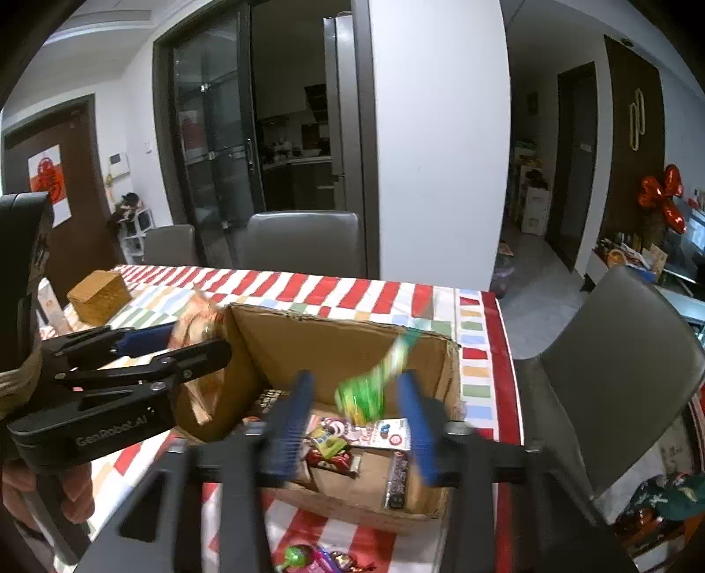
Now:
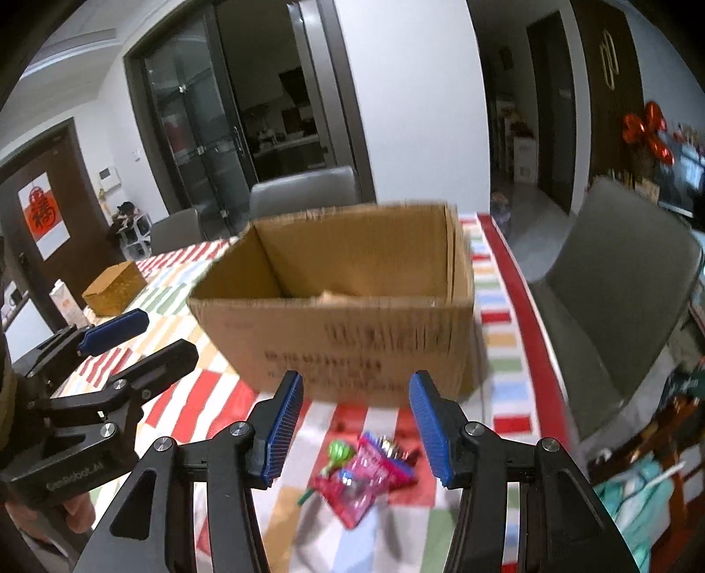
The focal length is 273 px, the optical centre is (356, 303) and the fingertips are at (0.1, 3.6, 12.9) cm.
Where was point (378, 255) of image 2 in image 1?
[365, 367]
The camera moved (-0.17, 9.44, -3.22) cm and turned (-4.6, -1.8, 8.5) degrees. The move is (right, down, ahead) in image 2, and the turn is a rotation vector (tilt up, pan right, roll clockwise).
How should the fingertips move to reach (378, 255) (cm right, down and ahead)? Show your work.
Match in image 1: (365, 367)
Lens distortion: small
Corrected for the turn = (365, 367) rotated by (4.6, 1.8, -8.5) degrees = (381, 342)
Shift in y = 342 − 255 = 87 px
Pixels from centre = 342 − 303 = 39 px
Depth = (focal length × move down − pixels from centre × move ahead) ÷ shift = (273 × 9.44 − 39 × (-3.22)) ÷ 87 = (2577.12 − (-125.58)) ÷ 87 = 2702.7 ÷ 87 = 31.1 cm
Right of the camera = (x − centre x) × depth ÷ focal length = (378 − 356) × 31.1 ÷ 273 = 2.5 cm
Down from the camera = (y − centre y) × depth ÷ focal length = (255 − 303) × 31.1 ÷ 273 = -5.5 cm
From the fingertips = (right, down, depth) − fingertips = (2.5, -5.5, 31.1) − (0.1, 3.6, 12.9) = (2.4, -9.1, 18.2) cm
Would the fingertips close on that exact spot? no
